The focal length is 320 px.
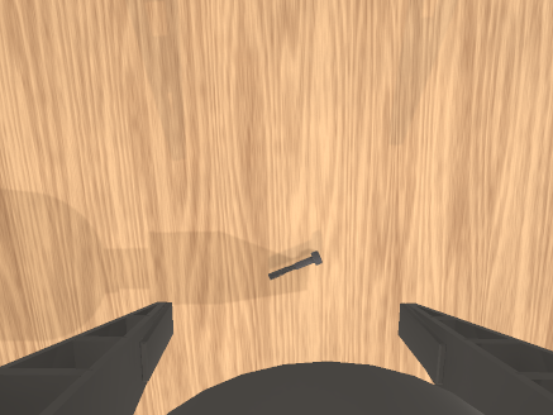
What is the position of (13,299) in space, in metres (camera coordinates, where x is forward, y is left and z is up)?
(0.172, 0.150, -0.053)

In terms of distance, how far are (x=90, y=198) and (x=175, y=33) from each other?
96 millimetres

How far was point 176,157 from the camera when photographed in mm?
166

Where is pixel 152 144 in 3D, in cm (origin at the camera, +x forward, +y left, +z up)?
(16.4, 6.5, 3.3)

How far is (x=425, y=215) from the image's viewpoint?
182 millimetres

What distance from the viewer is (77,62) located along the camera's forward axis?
0.505 ft

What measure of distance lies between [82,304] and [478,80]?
0.248 m

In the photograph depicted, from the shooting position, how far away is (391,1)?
0.529ft

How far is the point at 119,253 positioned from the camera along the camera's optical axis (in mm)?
172

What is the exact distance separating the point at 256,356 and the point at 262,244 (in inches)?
2.75

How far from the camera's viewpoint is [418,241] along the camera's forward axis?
18.5 cm

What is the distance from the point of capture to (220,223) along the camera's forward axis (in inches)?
6.85

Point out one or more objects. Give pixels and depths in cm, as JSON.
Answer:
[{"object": "bolt", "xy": [298, 265], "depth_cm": 17.6}]

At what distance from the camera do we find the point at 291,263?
7.13 inches

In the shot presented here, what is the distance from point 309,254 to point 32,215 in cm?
15.4
